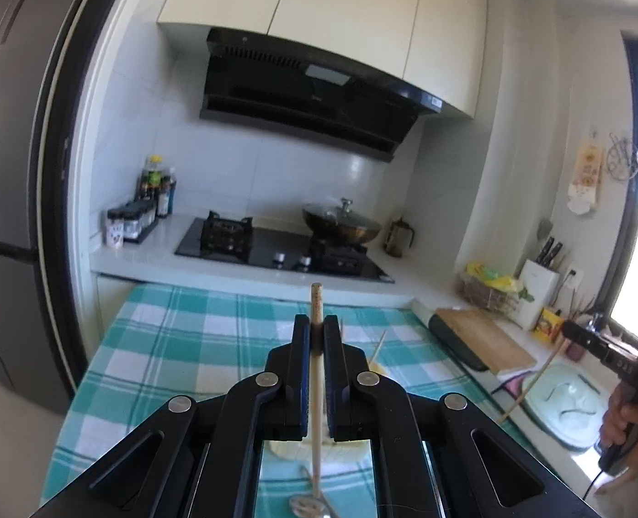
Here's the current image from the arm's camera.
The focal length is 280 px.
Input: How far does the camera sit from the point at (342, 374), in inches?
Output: 3 inches
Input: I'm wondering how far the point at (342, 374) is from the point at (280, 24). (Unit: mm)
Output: 983 millimetres
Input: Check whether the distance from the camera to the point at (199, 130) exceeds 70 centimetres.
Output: yes
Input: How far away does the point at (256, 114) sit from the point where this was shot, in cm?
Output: 101 centimetres
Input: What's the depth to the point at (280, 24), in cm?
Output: 66 centimetres
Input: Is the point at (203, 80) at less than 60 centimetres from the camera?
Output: no
